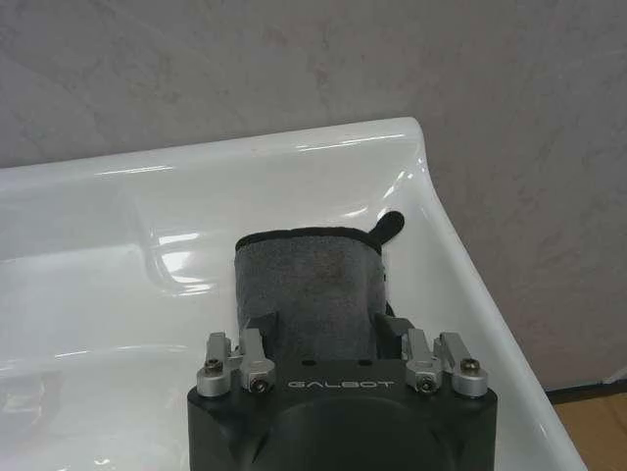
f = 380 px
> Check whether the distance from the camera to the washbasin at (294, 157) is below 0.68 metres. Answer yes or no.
yes
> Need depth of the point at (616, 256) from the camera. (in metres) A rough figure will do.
roughly 0.49 metres
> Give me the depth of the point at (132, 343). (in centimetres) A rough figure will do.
roughly 26 centimetres
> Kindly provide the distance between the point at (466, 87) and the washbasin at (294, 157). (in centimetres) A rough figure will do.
roughly 14 centimetres
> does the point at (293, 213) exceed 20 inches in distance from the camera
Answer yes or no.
no
